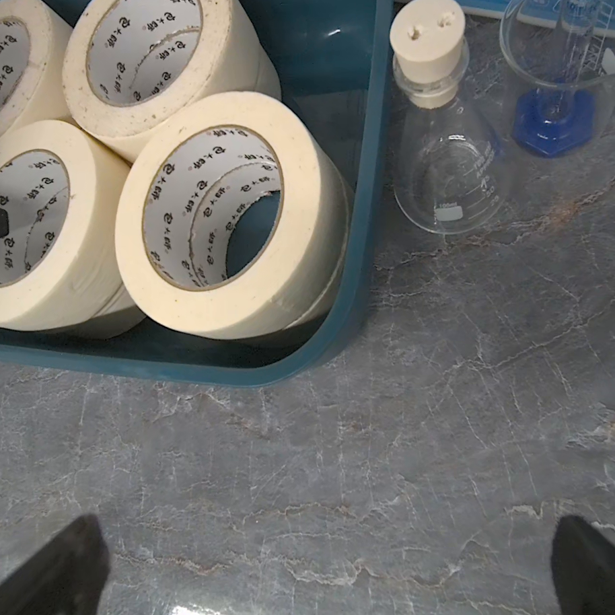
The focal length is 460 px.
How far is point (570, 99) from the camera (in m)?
0.239
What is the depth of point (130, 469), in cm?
29.1
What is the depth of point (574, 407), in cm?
22.0
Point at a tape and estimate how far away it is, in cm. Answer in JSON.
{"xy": [163, 44], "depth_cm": 31.5}
